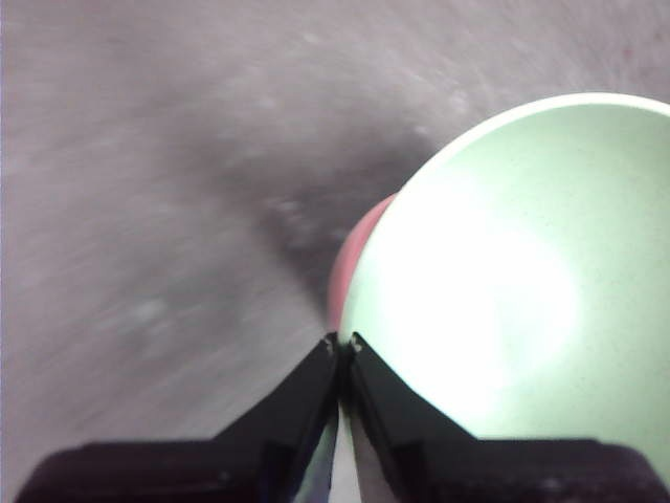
Is the surface at (207, 38) farther from the camera than the surface at (607, 213)? Answer: Yep
Is the surface at (291, 217) farther from the camera than the surface at (518, 344)? Answer: Yep
Is the surface at (396, 379) farther from the camera than the surface at (221, 219)? Answer: Nope
The surface at (290, 215) is how far from the camera? Answer: 366 mm
Using depth, how far is the surface at (221, 219) from the surface at (290, 215)? Answer: 52 mm
